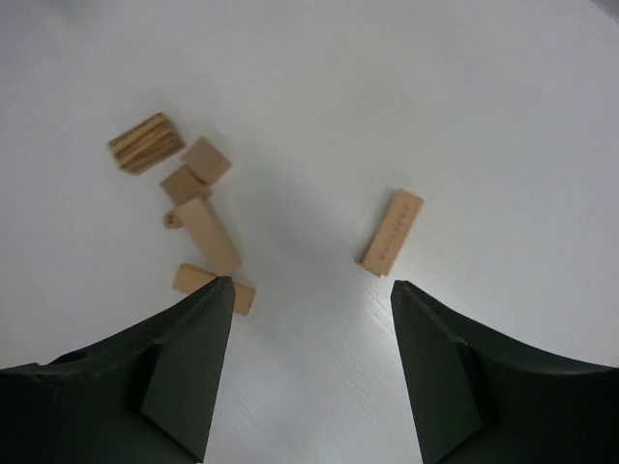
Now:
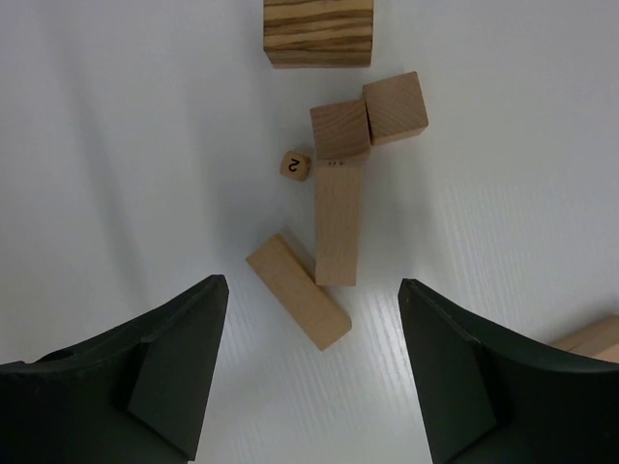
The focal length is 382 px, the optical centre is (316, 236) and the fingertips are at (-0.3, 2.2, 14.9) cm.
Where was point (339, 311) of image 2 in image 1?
[242, 286]
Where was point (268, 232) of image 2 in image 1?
[176, 265]
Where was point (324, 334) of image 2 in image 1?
[242, 305]
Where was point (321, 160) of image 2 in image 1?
[180, 206]
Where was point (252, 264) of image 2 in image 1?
[178, 289]
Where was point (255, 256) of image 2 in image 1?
[177, 283]
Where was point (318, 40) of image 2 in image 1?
[145, 148]
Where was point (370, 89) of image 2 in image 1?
[185, 157]
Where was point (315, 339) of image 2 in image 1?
[238, 310]
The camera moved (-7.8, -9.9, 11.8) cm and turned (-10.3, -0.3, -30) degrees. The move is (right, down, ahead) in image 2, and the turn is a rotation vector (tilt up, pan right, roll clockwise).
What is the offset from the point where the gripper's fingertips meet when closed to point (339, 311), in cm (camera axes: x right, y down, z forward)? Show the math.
Match in image 1: (242, 286)
Lens distortion: small
With the camera's turn undone = (242, 286) rotated by (10.3, 0.3, 30) degrees = (246, 177)
Disparity in y = 177 - 311 = -134 px
Pixels from centre = 177 - 236 = -59 px
Depth = (focal length * move down - pixels from centre * move ahead) / disparity = (382 * (-9.9) - (-59) * 11.8) / (-134) = (-3781.8 - (-696.2)) / (-134) = -3085.6 / (-134) = 23.0 cm
Right of the camera = (x - centre x) * depth / focal length = (339 - 316) * 23.0 / 382 = 1.4 cm
Down from the camera = (y - centre y) * depth / focal length = (311 - 236) * 23.0 / 382 = 4.5 cm
From the fingertips = (right, down, depth) - fingertips = (1.4, 4.5, 23.0) - (-0.3, 2.2, 14.9) = (1.7, 2.3, 8.1) cm
Between the fingers? no
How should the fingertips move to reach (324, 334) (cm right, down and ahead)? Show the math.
Match in image 1: (242, 305)
Lens distortion: small
With the camera's turn undone = (242, 305) rotated by (10.3, 0.3, 30) degrees = (238, 193)
Disparity in y = 193 - 334 = -141 px
Pixels from centre = 193 - 236 = -43 px
Depth = (focal length * move down - pixels from centre * move ahead) / disparity = (382 * (-9.9) - (-43) * 11.8) / (-141) = (-3781.8 - (-507.4)) / (-141) = -3274.4 / (-141) = 23.2 cm
Right of the camera = (x - centre x) * depth / focal length = (324 - 316) * 23.2 / 382 = 0.5 cm
Down from the camera = (y - centre y) * depth / focal length = (334 - 236) * 23.2 / 382 = 6.0 cm
From the fingertips = (right, down, depth) - fingertips = (0.5, 6.0, 23.2) - (-0.3, 2.2, 14.9) = (0.8, 3.8, 8.3) cm
Between the fingers? no
